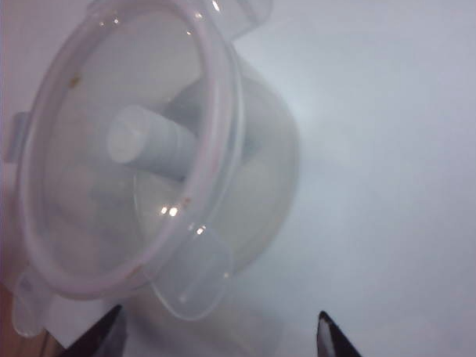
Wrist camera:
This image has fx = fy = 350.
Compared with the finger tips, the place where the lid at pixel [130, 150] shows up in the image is higher.
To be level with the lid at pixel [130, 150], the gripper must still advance 10.0 centimetres.
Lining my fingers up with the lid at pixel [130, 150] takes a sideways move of 5.7 centimetres left.
